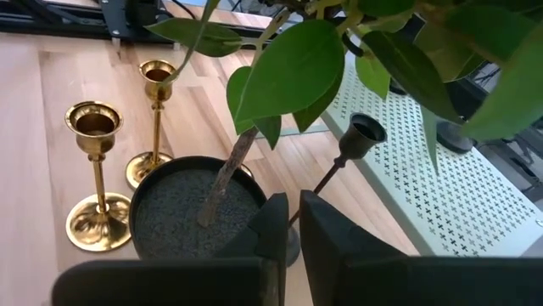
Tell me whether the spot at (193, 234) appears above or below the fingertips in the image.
Below
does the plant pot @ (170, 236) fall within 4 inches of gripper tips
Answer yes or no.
No
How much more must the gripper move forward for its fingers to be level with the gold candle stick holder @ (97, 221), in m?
Approx. 0.145 meters
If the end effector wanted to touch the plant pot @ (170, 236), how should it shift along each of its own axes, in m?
Left: 0.092 meters, down: 0.088 meters, forward: 0.093 meters
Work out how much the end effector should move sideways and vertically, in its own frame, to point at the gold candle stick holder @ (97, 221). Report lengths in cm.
Left: 19.0 centimeters, down: 11.0 centimeters
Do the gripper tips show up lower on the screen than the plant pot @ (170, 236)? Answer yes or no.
No
